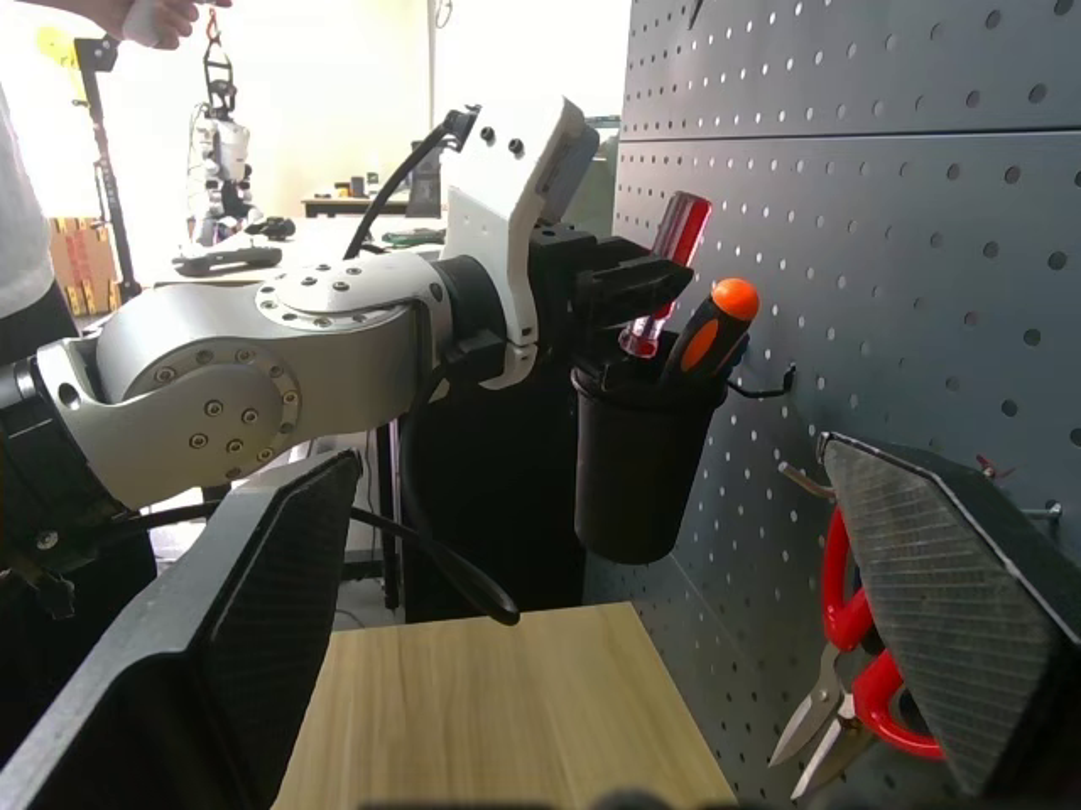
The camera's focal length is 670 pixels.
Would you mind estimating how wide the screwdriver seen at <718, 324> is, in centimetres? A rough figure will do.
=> Maybe 3 cm.
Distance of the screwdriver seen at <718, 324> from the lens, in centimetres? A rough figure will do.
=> Maybe 31 cm.
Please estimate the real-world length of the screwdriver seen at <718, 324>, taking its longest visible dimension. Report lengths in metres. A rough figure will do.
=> About 0.06 m, I think.
